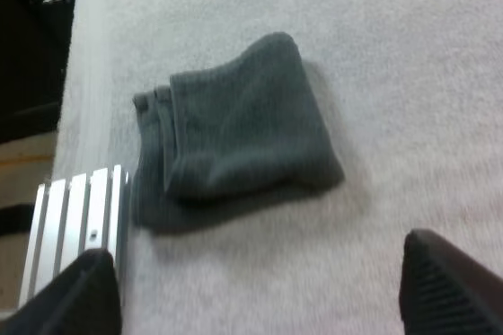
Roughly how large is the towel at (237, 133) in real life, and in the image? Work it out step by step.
Physical size ≈ 14.8 cm
Endpoints: (136, 171), (316, 105)
Apparent size = √((316 − 136)² + (171 − 105)²) = 192 px
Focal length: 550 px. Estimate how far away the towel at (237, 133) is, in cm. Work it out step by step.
Distance from the camera = focal length × physical size ÷ apparent size = 550 × 14.8 ÷ 192 = 42.4 cm
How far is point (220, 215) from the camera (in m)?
0.400
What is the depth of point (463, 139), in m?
0.377
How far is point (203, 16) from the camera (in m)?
0.545
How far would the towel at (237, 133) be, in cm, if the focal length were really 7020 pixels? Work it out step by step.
Distance from the camera = focal length × physical size ÷ apparent size = 7020 × 14.8 ÷ 192 = 541.1 cm
